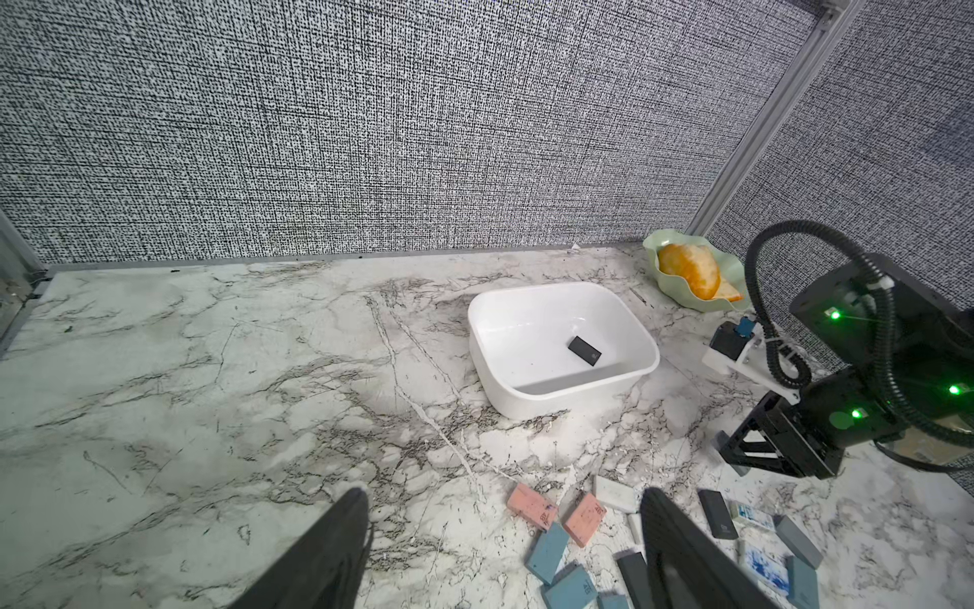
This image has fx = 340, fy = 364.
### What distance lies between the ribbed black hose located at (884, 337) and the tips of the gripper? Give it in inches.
I'd put it at 12.8 inches.

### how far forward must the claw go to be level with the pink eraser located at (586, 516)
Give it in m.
0.151 metres ahead.

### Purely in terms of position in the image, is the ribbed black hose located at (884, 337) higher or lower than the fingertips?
In the image, the ribbed black hose located at (884, 337) appears higher than the fingertips.

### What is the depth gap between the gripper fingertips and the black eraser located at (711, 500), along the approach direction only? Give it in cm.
Close to 18.6 centimetres.

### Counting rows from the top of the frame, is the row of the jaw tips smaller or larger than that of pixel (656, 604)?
The row number is smaller for the jaw tips.

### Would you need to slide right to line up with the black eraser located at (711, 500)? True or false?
true

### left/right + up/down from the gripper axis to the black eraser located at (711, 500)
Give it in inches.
To line the gripper up with the black eraser located at (711, 500) in its own frame, it should move 9.4 inches to the right and 10.2 inches down.

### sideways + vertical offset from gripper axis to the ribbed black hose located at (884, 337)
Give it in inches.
You'd move 11.2 inches to the right and 1.6 inches down.

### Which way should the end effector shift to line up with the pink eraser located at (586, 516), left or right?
From what I can see, right.

